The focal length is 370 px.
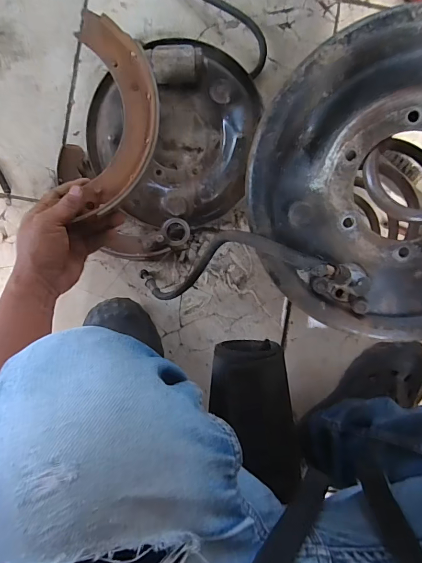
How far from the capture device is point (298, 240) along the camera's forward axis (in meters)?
0.340

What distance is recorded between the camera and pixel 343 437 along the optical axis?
50.0 centimetres

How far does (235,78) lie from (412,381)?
0.525m

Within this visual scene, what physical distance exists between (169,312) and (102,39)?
0.378 m

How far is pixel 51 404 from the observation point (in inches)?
6.60

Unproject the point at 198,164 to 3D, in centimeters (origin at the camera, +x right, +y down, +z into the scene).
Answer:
(-2.0, -18.2, 57.6)

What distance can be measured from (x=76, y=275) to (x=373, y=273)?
11.91 inches

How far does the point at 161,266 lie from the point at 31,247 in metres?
0.262

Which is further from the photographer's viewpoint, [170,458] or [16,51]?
[16,51]

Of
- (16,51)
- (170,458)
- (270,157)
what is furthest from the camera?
(16,51)

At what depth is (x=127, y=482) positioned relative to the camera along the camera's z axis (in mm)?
167

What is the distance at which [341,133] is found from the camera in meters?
0.325

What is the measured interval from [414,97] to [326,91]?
70 mm

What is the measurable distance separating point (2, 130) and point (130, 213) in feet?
0.784

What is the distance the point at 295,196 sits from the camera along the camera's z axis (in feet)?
1.089

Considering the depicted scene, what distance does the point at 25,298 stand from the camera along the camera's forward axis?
13.64 inches

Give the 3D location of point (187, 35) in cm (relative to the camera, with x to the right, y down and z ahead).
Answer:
(-3.8, -39.1, 59.0)

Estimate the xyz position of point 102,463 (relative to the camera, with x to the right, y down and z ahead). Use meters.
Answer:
(-0.049, 0.081, 0.161)

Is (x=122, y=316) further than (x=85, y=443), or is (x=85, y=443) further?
(x=122, y=316)

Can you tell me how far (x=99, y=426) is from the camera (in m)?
0.165

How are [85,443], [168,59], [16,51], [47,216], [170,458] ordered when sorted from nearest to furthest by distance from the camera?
[85,443]
[170,458]
[47,216]
[168,59]
[16,51]

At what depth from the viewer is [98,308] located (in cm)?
55.1

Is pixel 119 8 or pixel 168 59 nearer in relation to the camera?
pixel 168 59
